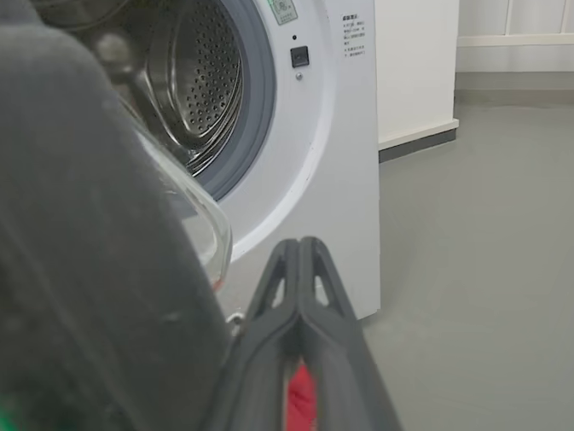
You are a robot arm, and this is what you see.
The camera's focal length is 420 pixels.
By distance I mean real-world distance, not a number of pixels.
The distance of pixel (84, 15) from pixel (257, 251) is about 50 cm.
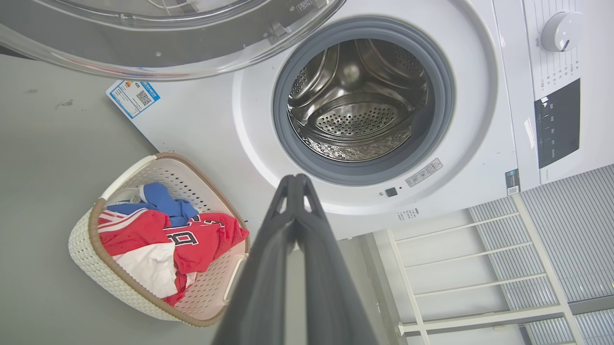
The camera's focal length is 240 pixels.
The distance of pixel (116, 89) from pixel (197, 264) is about 41 cm.
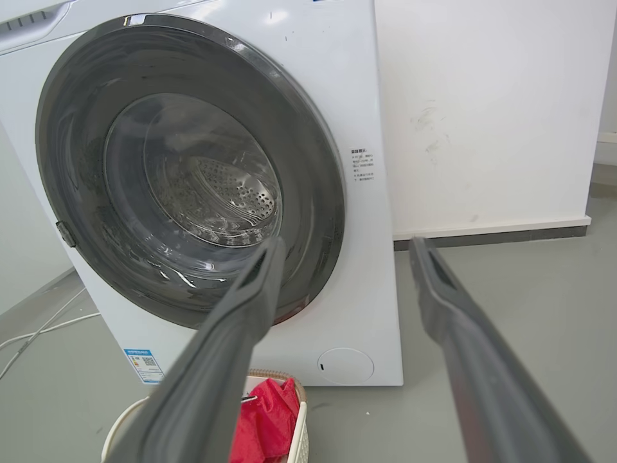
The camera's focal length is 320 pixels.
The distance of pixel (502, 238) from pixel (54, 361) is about 149 cm.
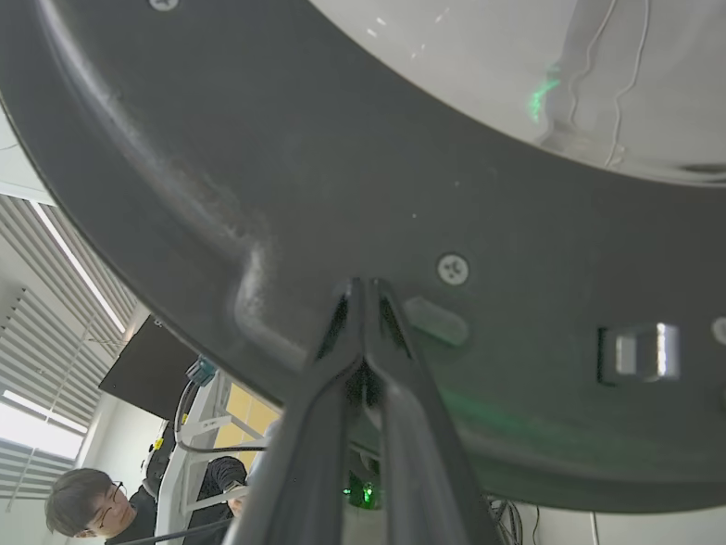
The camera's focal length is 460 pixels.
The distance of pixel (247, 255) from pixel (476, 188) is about 8 cm.
